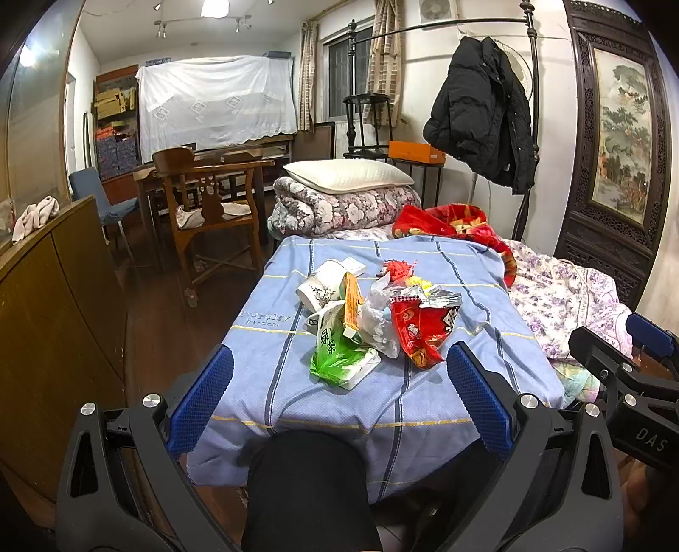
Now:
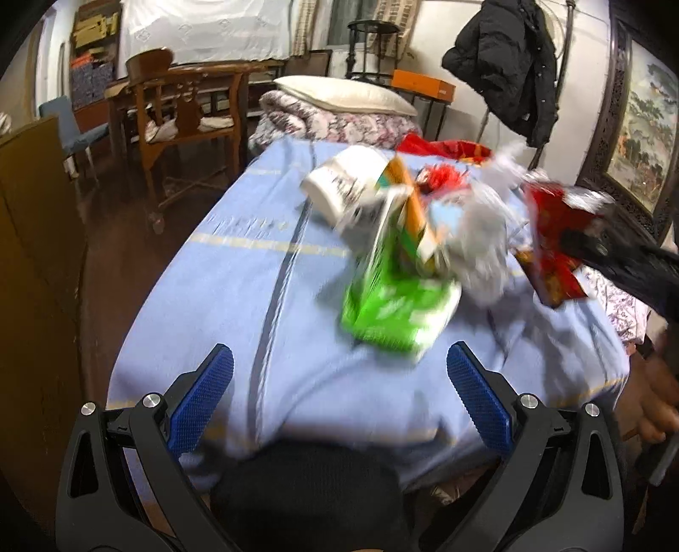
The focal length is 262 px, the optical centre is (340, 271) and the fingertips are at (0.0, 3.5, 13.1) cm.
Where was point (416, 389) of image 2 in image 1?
[348, 402]
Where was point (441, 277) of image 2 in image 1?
[363, 345]
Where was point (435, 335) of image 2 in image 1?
[362, 376]
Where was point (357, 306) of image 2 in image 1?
[317, 362]
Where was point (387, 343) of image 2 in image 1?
[331, 379]
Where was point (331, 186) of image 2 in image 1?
[312, 294]
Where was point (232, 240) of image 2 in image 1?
[257, 329]
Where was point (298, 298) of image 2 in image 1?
[292, 360]
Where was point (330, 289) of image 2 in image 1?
[309, 355]
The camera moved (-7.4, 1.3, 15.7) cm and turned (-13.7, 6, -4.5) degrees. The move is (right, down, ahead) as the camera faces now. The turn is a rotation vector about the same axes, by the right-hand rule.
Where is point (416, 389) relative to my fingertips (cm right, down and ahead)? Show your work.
Match in image 1: (348, 402)
Lens distortion: too large to triangulate
Depth ≈ 13.4 cm
Right of the camera ≈ 4.4 cm
Down from the camera ≈ 6.7 cm
From the fingertips = (right, down, depth) − fingertips = (4.4, 6.7, 13.4) − (0.0, 3.5, 13.1) = (4.4, 3.2, 0.3) cm
Between the fingers? no
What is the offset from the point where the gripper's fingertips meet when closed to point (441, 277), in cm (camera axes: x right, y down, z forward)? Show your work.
Match in image 1: (363, 345)
Lens distortion: small
Corrected for the turn = (363, 345) rotated by (13.7, -6, 4.5) degrees = (332, 281)
Disparity in x = 332 − 441 = -109 px
Pixels from centre = 332 − 340 = -8 px
Depth = (focal length × move right − pixels from centre × move ahead) ÷ disparity = (262 × (-7.4) − (-8) × 15.7) ÷ (-109) = (-1938.8 − (-125.6)) ÷ (-109) = -1813.2 ÷ (-109) = 16.6 cm
Right of the camera ≈ 6.8 cm
Down from the camera ≈ 0.4 cm
From the fingertips = (right, down, depth) − fingertips = (6.8, 0.4, 16.6) − (0.0, 3.5, 13.1) = (6.8, -3.1, 3.5) cm
Between the fingers? no
